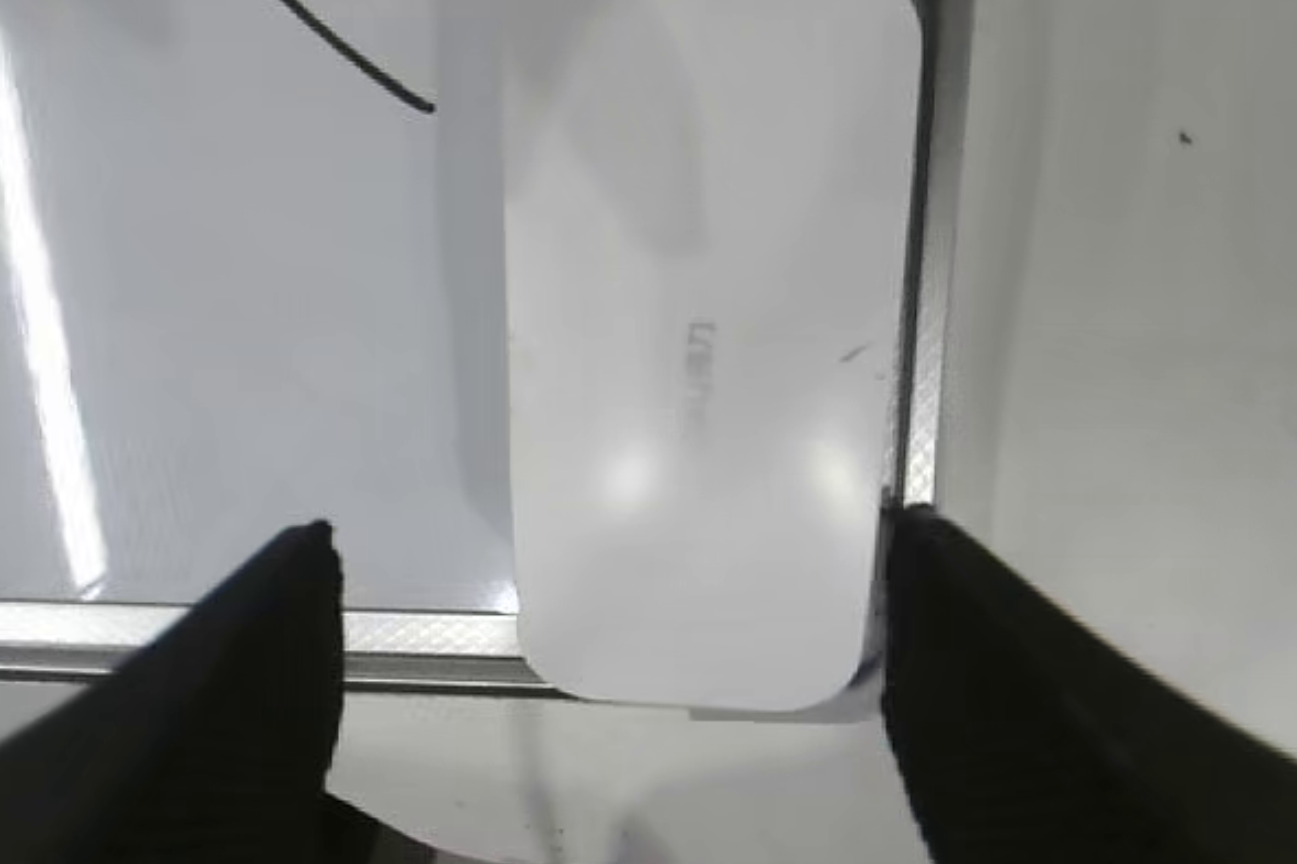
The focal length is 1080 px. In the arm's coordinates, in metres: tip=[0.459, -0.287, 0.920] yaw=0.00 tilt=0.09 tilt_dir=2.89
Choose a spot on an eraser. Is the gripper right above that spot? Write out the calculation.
Eraser: at (702, 317)
Spot straight below the gripper: (632, 391)
Gap right in the image ≈ 0.011 m
Gap up in the image ≈ 0.013 m
Image right, in the arm's axes = (cos(yaw), sin(yaw)) = (cos(0.00), sin(0.00)) = (1.000, 0.000)
Image up, in the arm's axes = (-sin(yaw), cos(yaw)) = (0.000, 1.000)
Move = gap right * image right + gap up * image up = 0.011 * (1.000, 0.000) + 0.013 * (0.000, 1.000) = (0.011, 0.013) m
Target = tip + move = (0.459, -0.287) + (0.011, 0.013) = (0.470, -0.274) m
Distance to move = sqrt(0.011^2 + 0.013^2) = 0.017 m
Lined up (within 0.02 m)? 0.017 < 0.02, so yes
